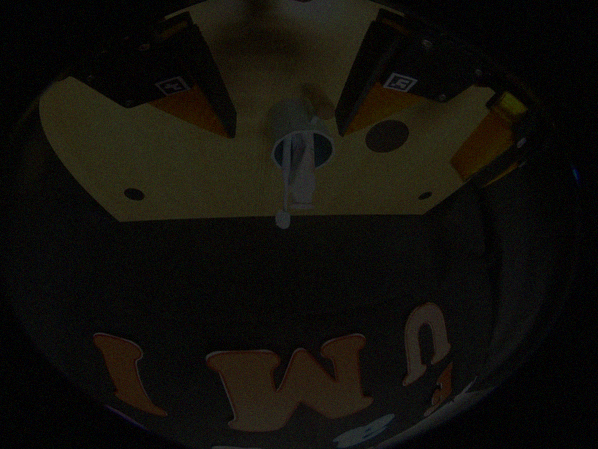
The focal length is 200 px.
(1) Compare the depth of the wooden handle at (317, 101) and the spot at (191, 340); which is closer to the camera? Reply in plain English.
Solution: Looking at the wooden handle at (317, 101) and the spot at (191, 340), the camera sits closer to the wooden handle at (317, 101).
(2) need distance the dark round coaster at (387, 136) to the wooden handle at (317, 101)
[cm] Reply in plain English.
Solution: The dark round coaster at (387, 136) and the wooden handle at (317, 101) sit about 20.9 cm from each other.
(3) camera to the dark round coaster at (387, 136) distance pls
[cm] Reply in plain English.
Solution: The dark round coaster at (387, 136) has a depth from the camera of 30.4 cm.
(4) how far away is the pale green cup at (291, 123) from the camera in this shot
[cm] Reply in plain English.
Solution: The estimated depth of the pale green cup at (291, 123) from the camera is 18.6 cm.
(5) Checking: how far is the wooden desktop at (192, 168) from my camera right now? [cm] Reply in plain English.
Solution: The wooden desktop at (192, 168) appears at a camera distance of 30.7 cm.
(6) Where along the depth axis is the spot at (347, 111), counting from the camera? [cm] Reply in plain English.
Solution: The range from the camera to the spot at (347, 111) is 11.0 cm.
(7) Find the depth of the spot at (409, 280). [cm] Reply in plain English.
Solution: Along the camera's viewing axis, the spot at (409, 280) is 53.7 cm out.
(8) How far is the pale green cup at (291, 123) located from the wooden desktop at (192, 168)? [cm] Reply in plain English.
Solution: Between the pale green cup at (291, 123) and the wooden desktop at (192, 168), the distance is 22.0 cm.
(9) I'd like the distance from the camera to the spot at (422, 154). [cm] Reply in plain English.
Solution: The z-distance from the camera to the spot at (422, 154) is 35.4 cm.
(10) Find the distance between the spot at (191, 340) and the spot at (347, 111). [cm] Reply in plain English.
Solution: The 3D distance between the spot at (191, 340) and the spot at (347, 111) comes to 47.0 cm.
